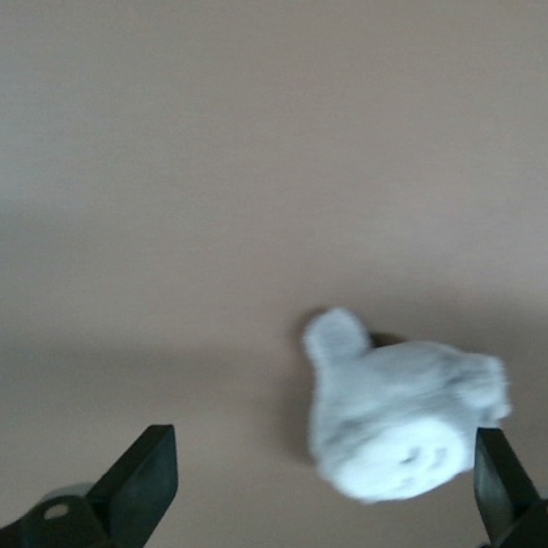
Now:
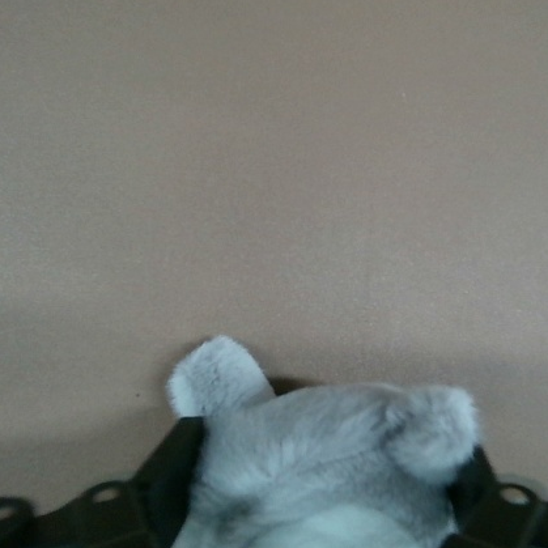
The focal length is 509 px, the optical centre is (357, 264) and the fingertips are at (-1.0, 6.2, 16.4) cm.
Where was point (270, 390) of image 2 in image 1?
[372, 342]
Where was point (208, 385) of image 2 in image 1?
[332, 343]
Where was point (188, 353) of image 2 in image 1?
[315, 319]
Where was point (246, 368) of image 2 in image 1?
[357, 330]
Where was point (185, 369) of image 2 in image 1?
[314, 331]
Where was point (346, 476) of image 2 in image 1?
[425, 404]
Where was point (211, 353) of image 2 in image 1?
[332, 321]
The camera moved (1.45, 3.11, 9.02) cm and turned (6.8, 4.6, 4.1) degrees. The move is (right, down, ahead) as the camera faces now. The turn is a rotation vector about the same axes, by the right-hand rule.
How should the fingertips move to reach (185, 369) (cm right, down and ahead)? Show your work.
Match in image 1: (314, 331)
Lens distortion: small
With the camera's turn undone = (314, 331) rotated by (-6.8, -4.6, -4.1) degrees = (278, 399)
Parallax in x = 278 − 185 = 93 px
Pixels from centre = 278 − 357 = -79 px
Depth = (focal length × move right − pixels from centre × move ahead) / parallax = (509 × 1.45 − (-79) × 9.02) / 93 = (738.05 − (-712.58)) / 93 = 1450.63 / 93 = 15.6 cm
Right of the camera = (x − centre x) × depth / focal length = (185 − 357) × 15.6 / 509 = -5.3 cm
Down from the camera = (y − centre y) × depth / focal length = (369 − 264) × 15.6 / 509 = 3.2 cm
From the fingertips = (right, down, depth) − fingertips = (-5.3, 3.2, 15.6) − (-1.0, 6.2, 16.4) = (-4.3, -3.0, -0.8) cm
Is that point where the fingertips would close? no
